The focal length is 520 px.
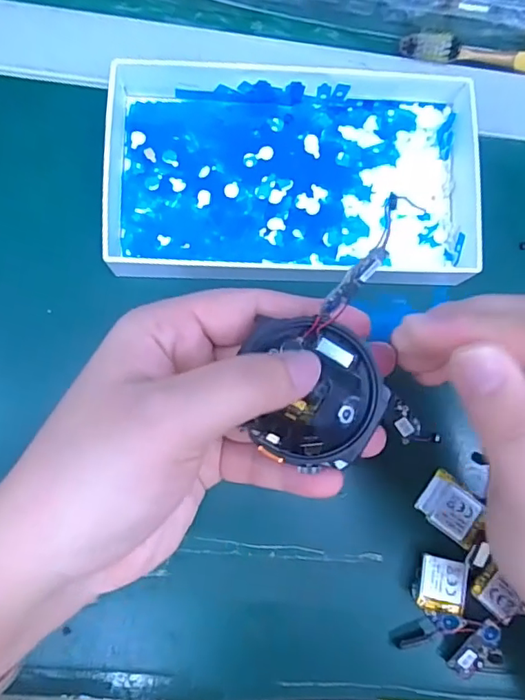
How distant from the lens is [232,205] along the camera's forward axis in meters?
0.263

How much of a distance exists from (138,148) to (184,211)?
0.039m

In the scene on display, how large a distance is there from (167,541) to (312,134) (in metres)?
0.207

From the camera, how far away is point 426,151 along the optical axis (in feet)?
0.885

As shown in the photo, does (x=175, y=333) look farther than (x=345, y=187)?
No

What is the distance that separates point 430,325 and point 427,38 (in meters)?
0.205

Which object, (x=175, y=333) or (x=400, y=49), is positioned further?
(x=400, y=49)

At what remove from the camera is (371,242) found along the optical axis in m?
0.263

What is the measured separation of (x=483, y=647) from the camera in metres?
0.238

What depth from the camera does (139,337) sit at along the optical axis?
0.169 m

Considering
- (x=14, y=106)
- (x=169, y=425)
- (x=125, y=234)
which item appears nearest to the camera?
(x=169, y=425)

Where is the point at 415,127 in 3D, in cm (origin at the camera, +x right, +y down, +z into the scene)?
(8.0, -11.6, 27.0)

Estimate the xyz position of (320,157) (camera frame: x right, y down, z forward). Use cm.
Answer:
(3.0, -9.9, 26.7)

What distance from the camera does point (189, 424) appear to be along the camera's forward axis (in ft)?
0.474

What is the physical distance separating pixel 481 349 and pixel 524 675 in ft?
0.604

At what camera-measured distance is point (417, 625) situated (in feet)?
0.803

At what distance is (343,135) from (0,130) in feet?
1.589

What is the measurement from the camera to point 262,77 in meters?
0.257

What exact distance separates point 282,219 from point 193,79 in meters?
0.081

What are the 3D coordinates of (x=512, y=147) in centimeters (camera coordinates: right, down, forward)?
(13.6, -11.0, 28.2)

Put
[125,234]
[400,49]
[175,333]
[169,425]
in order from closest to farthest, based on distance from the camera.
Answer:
1. [169,425]
2. [175,333]
3. [125,234]
4. [400,49]

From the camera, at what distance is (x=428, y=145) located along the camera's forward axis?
270mm
